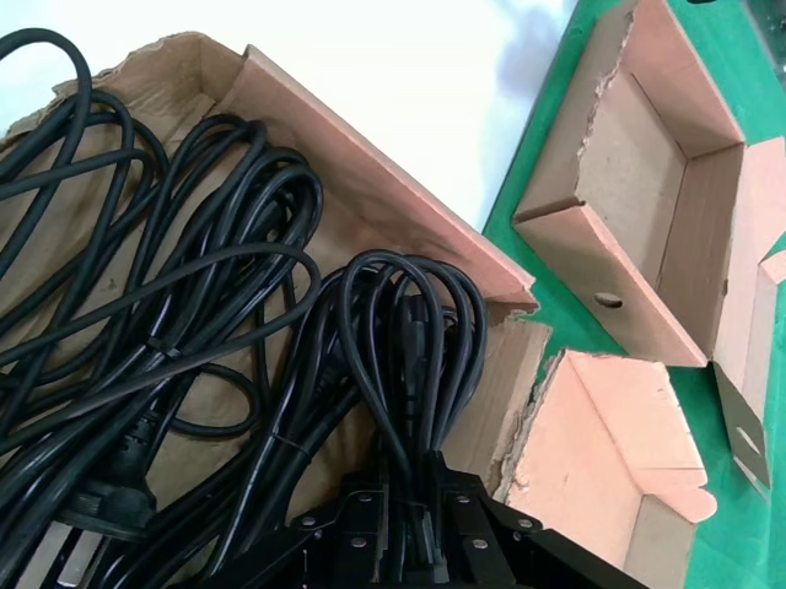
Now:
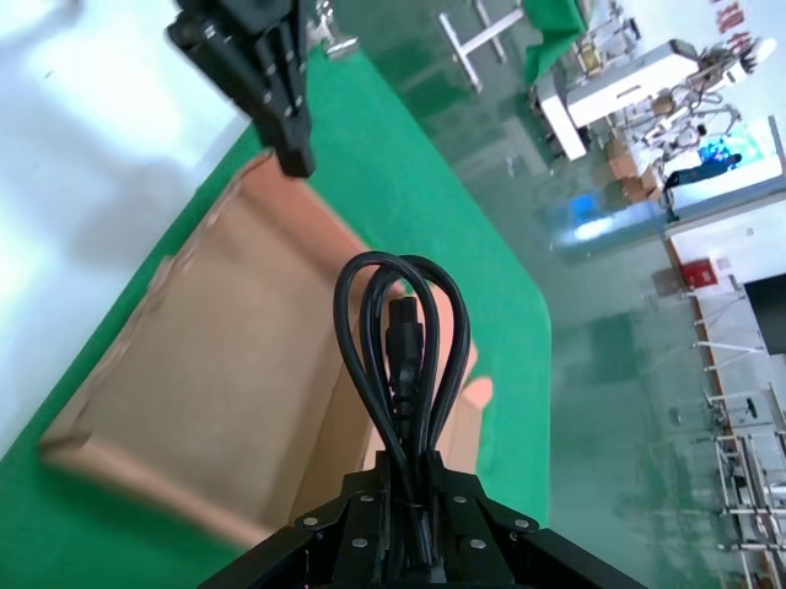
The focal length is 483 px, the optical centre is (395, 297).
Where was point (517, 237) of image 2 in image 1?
hidden
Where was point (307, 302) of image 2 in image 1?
[649, 147]
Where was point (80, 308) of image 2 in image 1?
[510, 122]
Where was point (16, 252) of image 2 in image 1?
[472, 69]
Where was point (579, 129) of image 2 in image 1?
out of view
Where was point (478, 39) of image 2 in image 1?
out of view
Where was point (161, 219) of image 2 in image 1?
[546, 55]
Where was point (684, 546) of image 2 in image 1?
out of view
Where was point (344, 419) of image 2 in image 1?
[691, 253]
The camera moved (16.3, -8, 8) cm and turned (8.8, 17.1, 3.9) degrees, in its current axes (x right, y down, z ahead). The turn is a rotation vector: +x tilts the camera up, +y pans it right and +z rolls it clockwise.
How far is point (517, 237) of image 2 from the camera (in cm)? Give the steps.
Same point in image 1: hidden, so can't triangulate
Depth by eye ≈ 336.3 cm
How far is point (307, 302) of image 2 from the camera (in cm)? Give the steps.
Same point in image 1: (649, 147)
Lens distortion: small
With the camera's turn undone = (649, 147) rotated by (-8.8, -17.1, -3.9) degrees = (474, 226)
Shift in x = 474 - 307 = 167 px
Pixels from centre = 474 - 395 = 79 px
Depth = (focal length × move right - pixels from centre × move ahead) / shift = (483 × 16.3 - 79 × 8) / 167 = (7872.9 - 632) / 167 = 7240.9 / 167 = 43.4 cm
